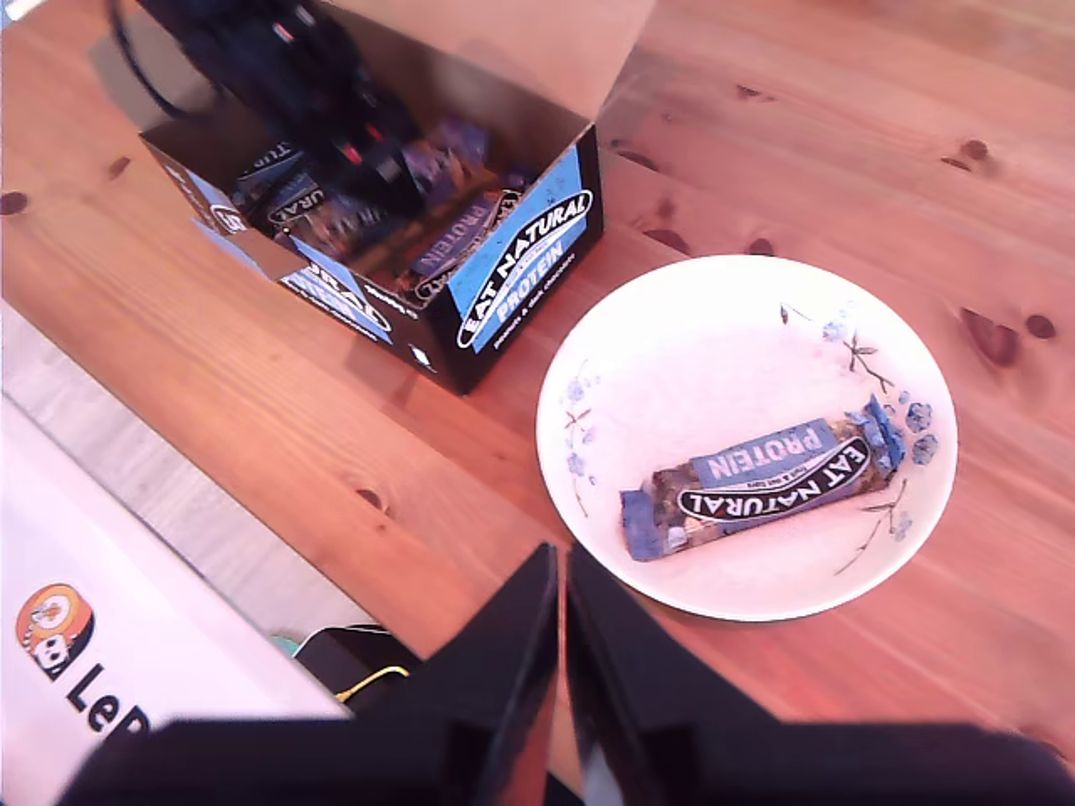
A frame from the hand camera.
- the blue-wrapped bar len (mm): 135
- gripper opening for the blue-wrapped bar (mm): 39
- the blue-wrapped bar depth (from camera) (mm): 355
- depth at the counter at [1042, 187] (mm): 447
